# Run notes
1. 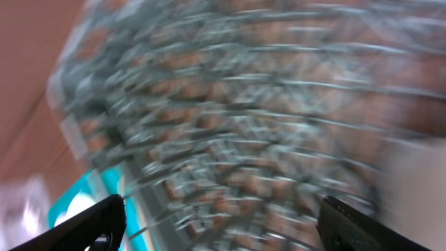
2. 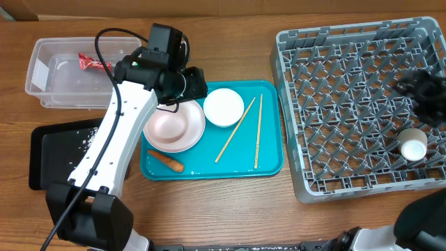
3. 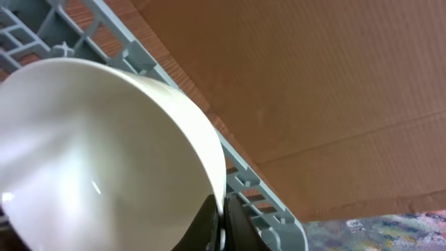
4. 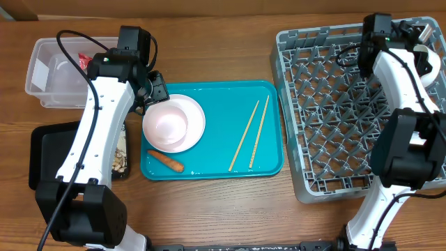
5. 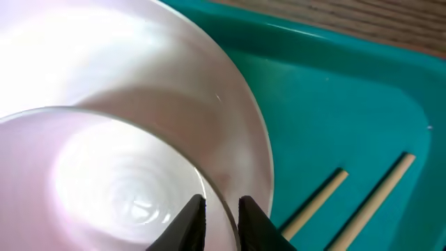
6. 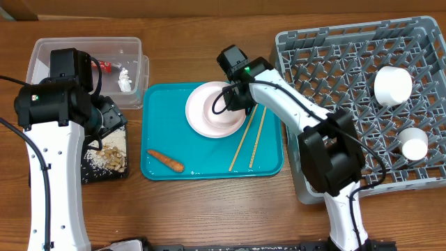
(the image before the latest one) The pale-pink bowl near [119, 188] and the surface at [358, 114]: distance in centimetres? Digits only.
13.6
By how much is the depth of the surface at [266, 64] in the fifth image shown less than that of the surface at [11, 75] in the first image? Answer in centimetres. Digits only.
39.1
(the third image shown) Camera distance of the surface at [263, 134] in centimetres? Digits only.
43.3
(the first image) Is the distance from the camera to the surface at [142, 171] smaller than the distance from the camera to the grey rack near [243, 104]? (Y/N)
N
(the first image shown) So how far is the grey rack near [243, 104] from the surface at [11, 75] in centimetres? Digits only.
55.7
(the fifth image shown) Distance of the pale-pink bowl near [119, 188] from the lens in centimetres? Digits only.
11.9
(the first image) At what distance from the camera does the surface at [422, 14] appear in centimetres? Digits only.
20.4
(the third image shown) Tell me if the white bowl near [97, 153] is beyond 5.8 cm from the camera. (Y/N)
Y
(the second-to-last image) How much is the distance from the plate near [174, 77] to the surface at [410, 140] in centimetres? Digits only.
13.5
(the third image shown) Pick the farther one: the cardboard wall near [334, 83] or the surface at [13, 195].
cardboard wall near [334, 83]
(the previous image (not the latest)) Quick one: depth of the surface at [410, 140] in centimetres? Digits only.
12.6
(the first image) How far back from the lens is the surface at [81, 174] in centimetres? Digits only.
52.1
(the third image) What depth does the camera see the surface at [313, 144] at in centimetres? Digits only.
41.5
